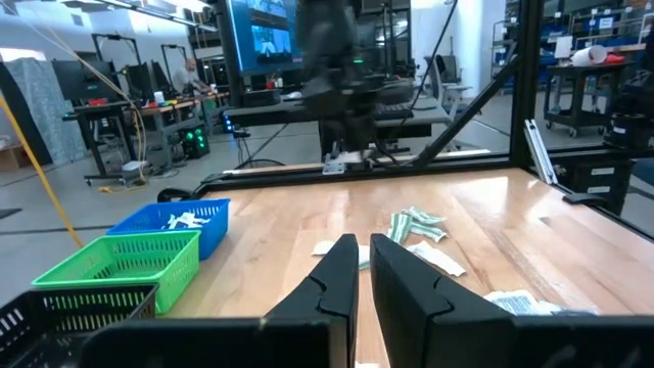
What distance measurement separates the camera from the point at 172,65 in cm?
444.0

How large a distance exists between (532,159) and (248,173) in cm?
67.0

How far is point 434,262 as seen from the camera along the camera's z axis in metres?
0.414

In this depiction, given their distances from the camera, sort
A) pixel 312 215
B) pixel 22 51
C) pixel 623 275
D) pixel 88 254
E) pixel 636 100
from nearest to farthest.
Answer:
pixel 623 275 < pixel 88 254 < pixel 312 215 < pixel 636 100 < pixel 22 51

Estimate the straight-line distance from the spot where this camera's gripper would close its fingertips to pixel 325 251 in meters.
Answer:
0.366

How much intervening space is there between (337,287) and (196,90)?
16.029 ft

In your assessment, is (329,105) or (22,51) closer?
(329,105)

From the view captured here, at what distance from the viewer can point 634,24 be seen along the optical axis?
10.652 ft

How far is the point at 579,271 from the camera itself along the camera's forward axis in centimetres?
37.1

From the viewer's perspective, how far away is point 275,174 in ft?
2.730

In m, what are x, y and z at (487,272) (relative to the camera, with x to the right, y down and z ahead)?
(0.186, 0.100, 0.387)

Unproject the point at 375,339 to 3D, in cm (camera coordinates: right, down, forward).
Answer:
(4.3, 14.4, 31.1)

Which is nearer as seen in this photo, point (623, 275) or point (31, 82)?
point (623, 275)

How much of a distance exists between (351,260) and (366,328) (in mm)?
272

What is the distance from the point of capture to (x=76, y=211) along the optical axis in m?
3.256

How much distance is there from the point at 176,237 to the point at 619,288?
518 millimetres

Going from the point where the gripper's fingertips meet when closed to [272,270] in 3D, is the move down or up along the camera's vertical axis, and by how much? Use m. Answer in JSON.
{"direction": "down", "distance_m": 0.092}

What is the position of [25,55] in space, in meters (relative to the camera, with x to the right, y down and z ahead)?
(-3.691, -1.594, 3.971)

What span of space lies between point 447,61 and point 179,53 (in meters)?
3.469

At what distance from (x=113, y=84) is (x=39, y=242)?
6.911ft

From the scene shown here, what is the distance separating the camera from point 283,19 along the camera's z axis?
140.0 centimetres

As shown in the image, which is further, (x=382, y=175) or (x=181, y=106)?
(x=181, y=106)

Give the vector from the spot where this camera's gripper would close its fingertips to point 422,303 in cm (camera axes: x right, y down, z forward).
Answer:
(0.7, 0.3, -4.8)

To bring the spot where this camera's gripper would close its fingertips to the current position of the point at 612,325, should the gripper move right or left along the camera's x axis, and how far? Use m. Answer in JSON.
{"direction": "right", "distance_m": 0.019}

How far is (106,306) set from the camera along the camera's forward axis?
1.127ft

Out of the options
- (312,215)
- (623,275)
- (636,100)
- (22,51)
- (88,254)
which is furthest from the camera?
(22,51)

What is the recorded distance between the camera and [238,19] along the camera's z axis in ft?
3.529
